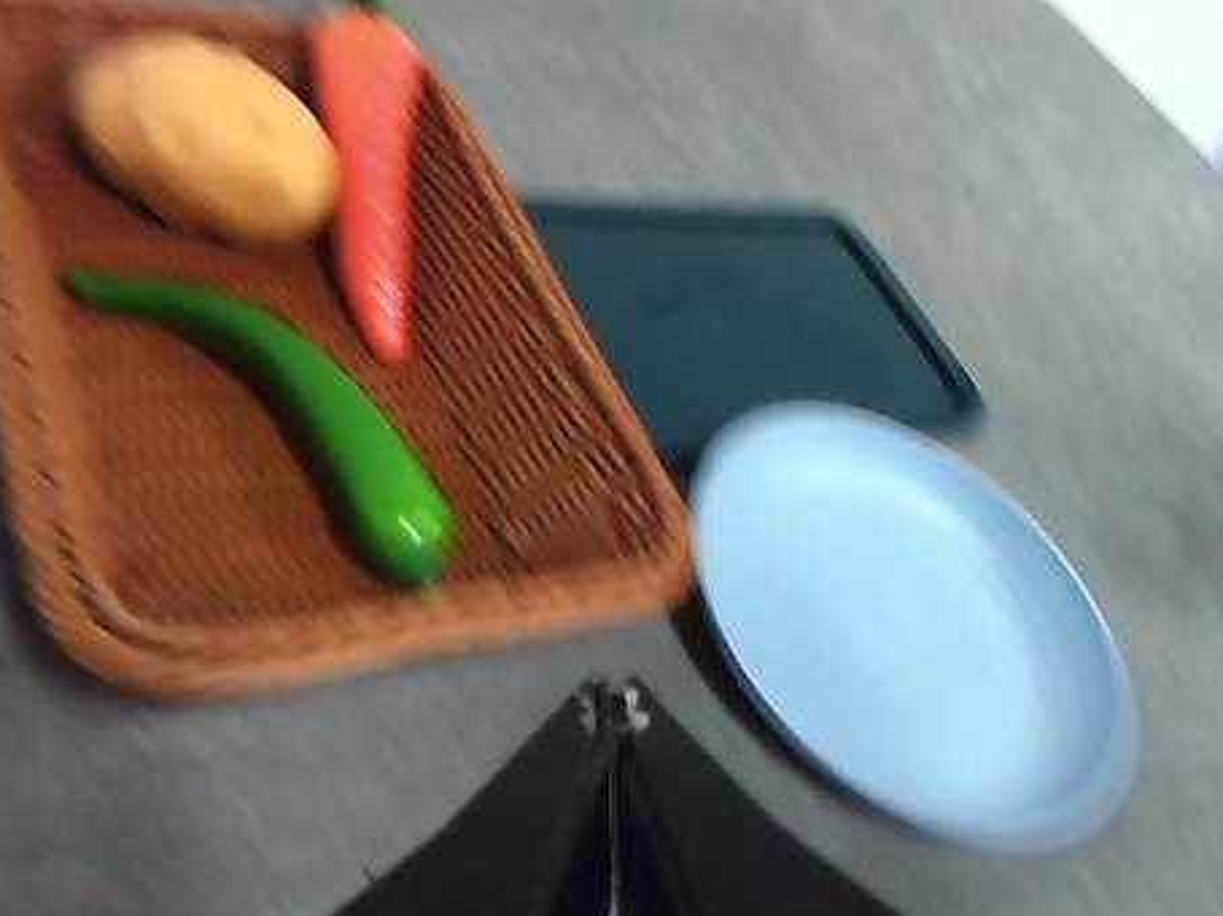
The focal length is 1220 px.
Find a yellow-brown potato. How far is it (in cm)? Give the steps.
Pixel: (203, 130)
Edge pixels: (154, 211), (254, 65)
Apparent size = sqrt((254 - 154)**2 + (211 - 65)**2) = 177 px
Actual size ~ 6.4 cm
Depth = focal length * actual size / apparent size = 1220 * 6.4 / 177 = 44.1 cm
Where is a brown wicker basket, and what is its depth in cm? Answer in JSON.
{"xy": [28, 526], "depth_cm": 30.2}
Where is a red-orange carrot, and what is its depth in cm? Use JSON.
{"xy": [370, 125], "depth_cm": 46.1}
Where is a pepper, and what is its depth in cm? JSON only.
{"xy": [284, 400], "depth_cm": 40.3}
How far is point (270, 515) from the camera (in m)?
0.396
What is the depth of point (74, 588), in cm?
29.4
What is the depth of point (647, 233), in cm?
60.0
